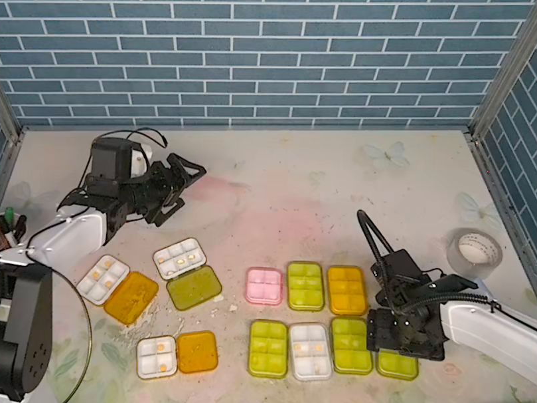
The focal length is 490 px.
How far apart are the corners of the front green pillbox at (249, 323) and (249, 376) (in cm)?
9.1
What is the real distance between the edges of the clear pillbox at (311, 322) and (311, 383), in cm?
10.4
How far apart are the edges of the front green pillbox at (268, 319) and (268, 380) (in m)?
0.104
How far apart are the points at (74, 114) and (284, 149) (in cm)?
54.3
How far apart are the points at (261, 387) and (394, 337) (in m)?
0.243
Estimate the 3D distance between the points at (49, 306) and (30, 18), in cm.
73.7
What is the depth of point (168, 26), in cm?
104.8
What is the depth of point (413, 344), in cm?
75.5
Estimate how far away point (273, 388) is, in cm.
84.5
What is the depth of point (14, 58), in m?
1.108
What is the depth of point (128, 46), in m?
1.084
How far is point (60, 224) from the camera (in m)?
0.614
